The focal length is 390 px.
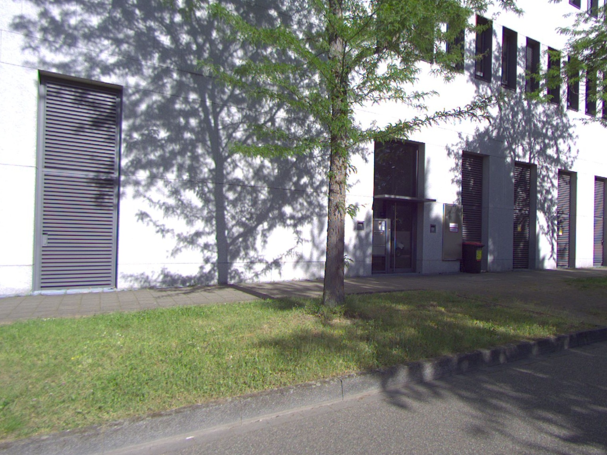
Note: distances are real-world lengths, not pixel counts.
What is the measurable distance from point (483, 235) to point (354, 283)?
24.3 feet

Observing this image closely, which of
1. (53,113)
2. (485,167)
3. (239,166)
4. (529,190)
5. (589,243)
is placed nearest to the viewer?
(53,113)

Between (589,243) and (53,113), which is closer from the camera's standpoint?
(53,113)

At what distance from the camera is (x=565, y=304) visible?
7858 mm

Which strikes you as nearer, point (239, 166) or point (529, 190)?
point (239, 166)

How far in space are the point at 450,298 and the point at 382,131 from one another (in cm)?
414

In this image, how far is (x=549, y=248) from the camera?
638 inches

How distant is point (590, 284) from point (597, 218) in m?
10.4

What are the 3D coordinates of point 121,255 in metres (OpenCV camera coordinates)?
(-3.98, 0.59, 8.90)

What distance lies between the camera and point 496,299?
321 inches

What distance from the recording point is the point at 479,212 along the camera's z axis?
1455 centimetres

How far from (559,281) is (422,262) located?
4.00 m

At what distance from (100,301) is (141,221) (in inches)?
92.1

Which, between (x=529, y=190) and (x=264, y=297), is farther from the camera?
(x=529, y=190)

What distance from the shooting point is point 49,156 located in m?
8.54

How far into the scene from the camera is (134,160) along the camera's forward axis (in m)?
9.01

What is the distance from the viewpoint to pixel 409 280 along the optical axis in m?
10.4

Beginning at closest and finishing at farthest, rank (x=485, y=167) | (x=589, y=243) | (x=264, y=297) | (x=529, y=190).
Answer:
1. (x=264, y=297)
2. (x=485, y=167)
3. (x=529, y=190)
4. (x=589, y=243)

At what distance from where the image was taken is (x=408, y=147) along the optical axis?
13419mm

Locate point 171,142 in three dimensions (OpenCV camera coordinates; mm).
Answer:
(-3067, -1914, 9372)

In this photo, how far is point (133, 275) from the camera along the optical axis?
9000 mm

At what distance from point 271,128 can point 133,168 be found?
14.7 ft

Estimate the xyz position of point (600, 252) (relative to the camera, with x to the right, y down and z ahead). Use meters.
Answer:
(14.78, 1.18, 18.56)
